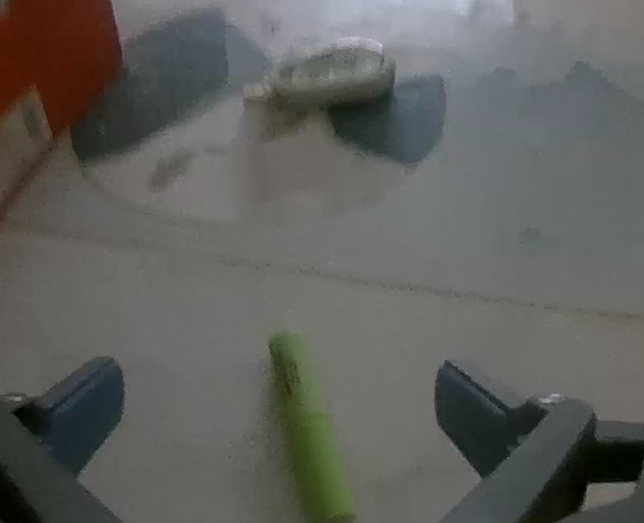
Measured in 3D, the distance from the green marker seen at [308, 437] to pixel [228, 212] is 13.2 centimetres.
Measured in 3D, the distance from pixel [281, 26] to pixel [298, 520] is 34.5 centimetres.
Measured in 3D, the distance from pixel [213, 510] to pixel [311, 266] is 12.1 centimetres.
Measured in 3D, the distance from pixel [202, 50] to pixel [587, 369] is 32.4 centimetres.
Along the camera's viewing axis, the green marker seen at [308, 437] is 21.8 centimetres out.
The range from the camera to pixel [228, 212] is 30.5 centimetres.
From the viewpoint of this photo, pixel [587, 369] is 24.6 centimetres away.
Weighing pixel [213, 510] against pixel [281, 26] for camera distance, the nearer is pixel [213, 510].
